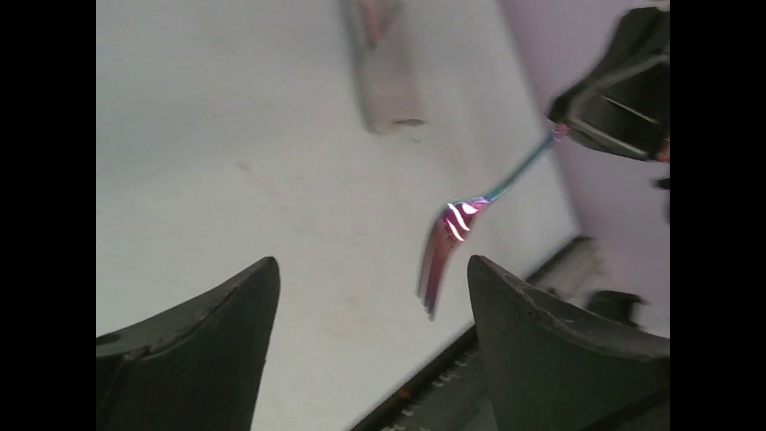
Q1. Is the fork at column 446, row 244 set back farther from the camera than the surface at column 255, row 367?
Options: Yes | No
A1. Yes

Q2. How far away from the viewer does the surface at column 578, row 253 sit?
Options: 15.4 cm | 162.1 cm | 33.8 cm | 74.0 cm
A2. 74.0 cm

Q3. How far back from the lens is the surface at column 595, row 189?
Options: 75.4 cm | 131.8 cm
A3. 75.4 cm

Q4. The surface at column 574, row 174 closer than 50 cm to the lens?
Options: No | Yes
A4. No

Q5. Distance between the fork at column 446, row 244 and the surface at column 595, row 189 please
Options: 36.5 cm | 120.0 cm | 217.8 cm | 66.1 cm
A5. 66.1 cm

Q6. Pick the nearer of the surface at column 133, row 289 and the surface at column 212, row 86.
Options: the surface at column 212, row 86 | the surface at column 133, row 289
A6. the surface at column 133, row 289

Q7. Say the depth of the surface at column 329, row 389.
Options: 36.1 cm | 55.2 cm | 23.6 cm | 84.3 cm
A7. 36.1 cm

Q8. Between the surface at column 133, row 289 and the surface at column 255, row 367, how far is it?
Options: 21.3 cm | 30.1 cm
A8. 21.3 cm

